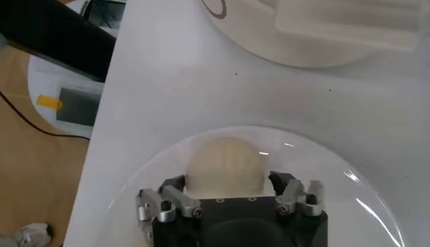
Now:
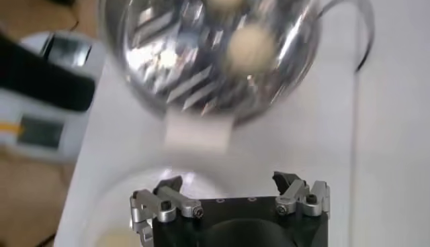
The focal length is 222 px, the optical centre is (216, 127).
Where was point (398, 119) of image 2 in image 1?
out of view
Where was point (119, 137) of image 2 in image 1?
[165, 78]
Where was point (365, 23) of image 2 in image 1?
out of view
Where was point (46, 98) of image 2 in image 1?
[81, 64]
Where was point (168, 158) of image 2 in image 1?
[250, 112]
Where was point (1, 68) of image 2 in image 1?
[27, 20]
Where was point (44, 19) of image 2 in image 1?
out of view
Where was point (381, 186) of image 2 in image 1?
out of view
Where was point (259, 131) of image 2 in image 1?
[418, 65]
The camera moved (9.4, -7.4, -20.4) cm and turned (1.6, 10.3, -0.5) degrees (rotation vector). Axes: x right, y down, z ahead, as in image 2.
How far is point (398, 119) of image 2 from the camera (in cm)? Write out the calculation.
Same point in image 1: out of view, so can't triangulate
Estimated depth ≈ 52.1 cm
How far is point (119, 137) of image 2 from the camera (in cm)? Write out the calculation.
Same point in image 1: (165, 78)
Lens distortion: small
Corrected for the turn = (165, 78) rotated by (-1.6, -10.3, 0.5) degrees = (122, 81)
Parallax in y = 81 − 137 = -56 px
Pixels from centre = 81 − 127 = -46 px
Depth = (focal length × move down − pixels from centre × move ahead) / parallax = (222 × (-7.4) − (-46) × (-20.4)) / (-56) = (-1642.8 − 938.4) / (-56) = -2581.2 / (-56) = 46.1 cm
